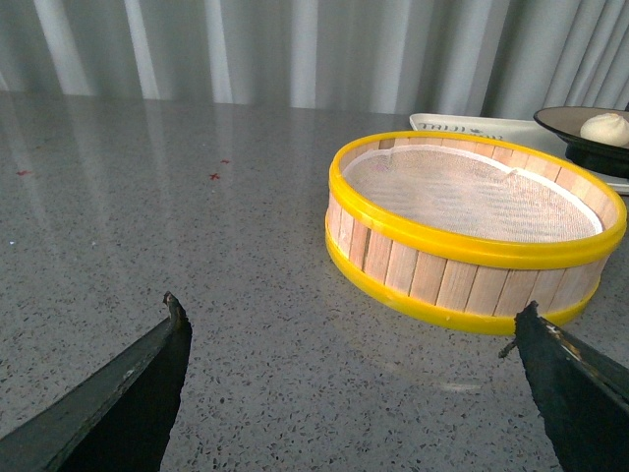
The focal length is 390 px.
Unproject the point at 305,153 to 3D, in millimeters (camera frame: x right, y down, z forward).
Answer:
(-12, -118, 528)

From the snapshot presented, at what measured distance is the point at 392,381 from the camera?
215mm

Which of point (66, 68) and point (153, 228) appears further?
point (66, 68)

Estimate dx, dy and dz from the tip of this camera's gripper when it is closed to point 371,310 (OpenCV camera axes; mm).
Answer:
(30, 25, 163)

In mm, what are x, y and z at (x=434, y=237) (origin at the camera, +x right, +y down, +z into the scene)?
(71, -3, 228)

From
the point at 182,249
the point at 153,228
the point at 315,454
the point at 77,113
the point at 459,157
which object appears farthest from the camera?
the point at 77,113

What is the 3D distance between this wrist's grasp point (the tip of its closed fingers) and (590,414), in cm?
5.3

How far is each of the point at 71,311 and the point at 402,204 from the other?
263mm

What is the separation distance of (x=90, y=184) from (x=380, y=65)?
0.52 meters

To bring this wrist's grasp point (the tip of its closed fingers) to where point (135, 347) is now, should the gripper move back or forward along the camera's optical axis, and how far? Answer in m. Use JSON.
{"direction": "back", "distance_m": 0.021}

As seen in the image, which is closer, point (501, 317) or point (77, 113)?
point (501, 317)

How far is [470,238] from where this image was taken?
22.4cm

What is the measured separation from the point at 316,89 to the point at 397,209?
1.498 ft

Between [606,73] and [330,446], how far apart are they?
2.584 ft

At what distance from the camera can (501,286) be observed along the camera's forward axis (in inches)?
9.16

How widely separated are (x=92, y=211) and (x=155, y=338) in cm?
33.4

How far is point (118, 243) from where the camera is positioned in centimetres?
32.1

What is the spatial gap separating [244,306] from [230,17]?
58.0cm

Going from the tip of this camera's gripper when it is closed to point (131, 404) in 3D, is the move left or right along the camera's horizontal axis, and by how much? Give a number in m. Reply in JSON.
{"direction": "left", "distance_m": 0.043}

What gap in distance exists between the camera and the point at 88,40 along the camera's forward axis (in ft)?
2.32

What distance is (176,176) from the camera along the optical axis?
1.453ft

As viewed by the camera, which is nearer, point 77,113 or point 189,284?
point 189,284

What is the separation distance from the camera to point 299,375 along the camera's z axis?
0.22m

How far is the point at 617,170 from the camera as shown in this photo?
481mm

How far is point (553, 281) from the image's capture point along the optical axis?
0.23 m

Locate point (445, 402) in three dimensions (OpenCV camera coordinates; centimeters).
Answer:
(6.9, 8.5, 20.5)

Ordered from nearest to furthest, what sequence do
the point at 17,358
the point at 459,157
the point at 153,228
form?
the point at 17,358 < the point at 153,228 < the point at 459,157
